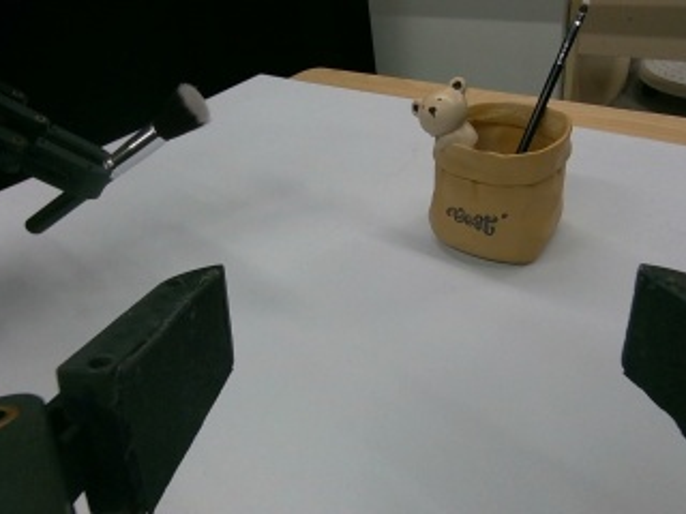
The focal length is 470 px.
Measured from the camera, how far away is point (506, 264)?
0.926ft

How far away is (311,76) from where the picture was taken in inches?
28.04

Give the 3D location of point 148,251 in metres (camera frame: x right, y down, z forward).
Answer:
(-0.149, -0.004, 0.376)

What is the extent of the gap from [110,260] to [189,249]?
0.209 feet

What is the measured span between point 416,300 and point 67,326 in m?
0.23

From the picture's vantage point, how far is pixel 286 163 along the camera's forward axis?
0.45 metres

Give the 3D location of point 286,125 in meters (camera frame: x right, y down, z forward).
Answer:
(-0.061, -0.146, 0.523)

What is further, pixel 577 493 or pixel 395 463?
pixel 395 463

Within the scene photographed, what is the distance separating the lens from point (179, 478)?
21.8 cm

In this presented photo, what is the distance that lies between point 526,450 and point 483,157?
145mm

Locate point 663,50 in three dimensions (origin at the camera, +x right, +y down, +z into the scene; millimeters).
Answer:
(876, -567, 1191)

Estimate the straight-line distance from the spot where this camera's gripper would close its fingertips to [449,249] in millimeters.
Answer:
201

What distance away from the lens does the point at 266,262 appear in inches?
13.14

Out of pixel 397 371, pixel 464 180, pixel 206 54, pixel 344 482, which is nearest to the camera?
pixel 344 482

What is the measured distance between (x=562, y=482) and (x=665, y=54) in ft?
4.73

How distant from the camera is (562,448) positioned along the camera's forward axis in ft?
0.62

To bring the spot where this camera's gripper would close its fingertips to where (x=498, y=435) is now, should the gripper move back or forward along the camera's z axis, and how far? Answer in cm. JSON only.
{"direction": "forward", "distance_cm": 8.8}

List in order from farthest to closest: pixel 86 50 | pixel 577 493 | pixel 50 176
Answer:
1. pixel 86 50
2. pixel 50 176
3. pixel 577 493

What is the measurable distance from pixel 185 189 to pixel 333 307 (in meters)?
0.23

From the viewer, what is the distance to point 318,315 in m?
0.28

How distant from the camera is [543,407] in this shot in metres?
0.20

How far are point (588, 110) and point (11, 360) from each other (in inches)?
20.86

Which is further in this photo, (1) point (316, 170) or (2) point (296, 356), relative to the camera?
(1) point (316, 170)

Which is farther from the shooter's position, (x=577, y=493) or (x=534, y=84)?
(x=534, y=84)

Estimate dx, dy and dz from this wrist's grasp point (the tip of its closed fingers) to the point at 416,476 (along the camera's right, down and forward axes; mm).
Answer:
(12, 86, 83)

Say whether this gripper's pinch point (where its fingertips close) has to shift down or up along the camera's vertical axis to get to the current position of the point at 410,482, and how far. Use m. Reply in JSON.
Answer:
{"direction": "down", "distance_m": 0.088}

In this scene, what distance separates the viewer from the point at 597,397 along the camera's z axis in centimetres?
20.3
